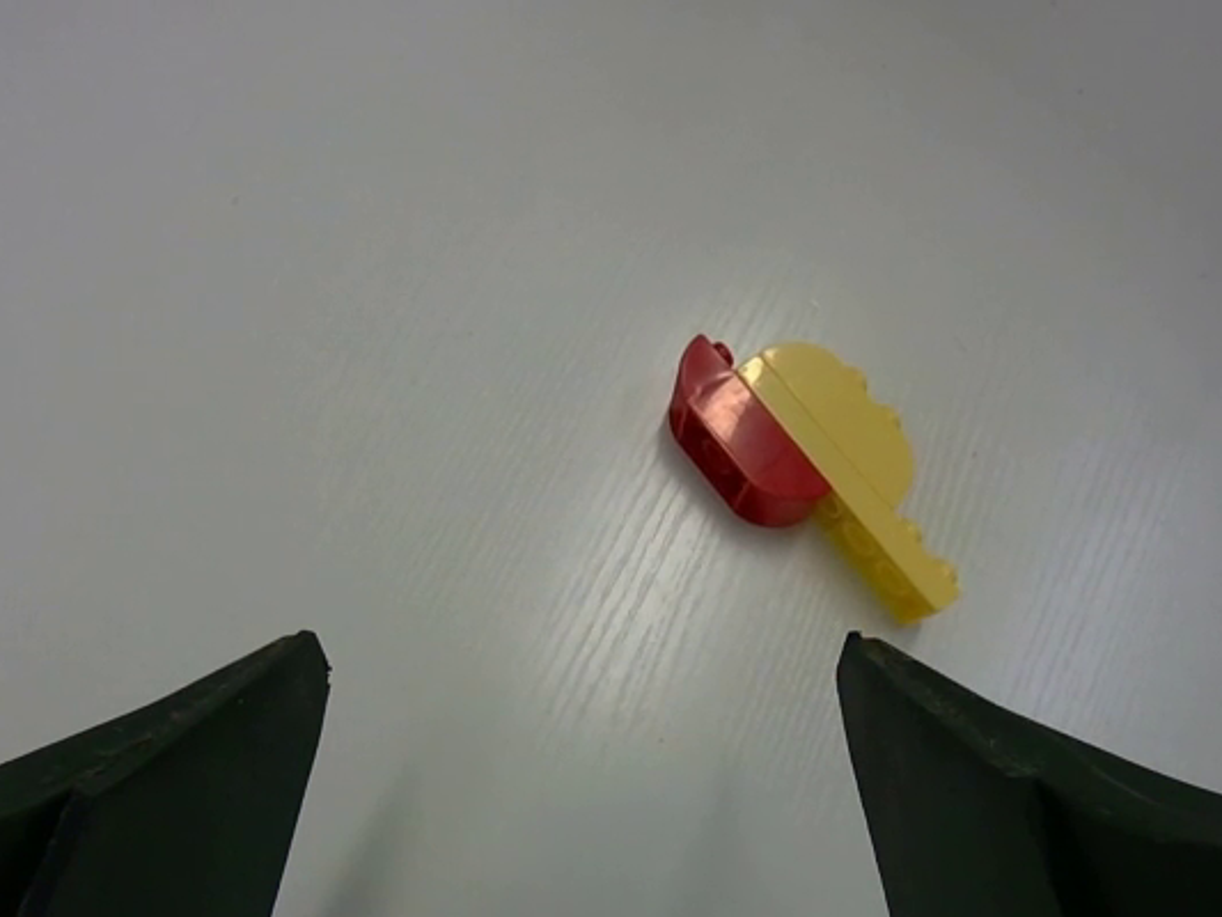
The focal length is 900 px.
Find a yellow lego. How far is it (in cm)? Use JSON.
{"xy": [851, 436], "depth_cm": 26.9}
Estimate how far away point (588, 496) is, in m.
0.295
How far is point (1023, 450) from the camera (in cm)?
30.5
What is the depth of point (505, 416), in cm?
30.1
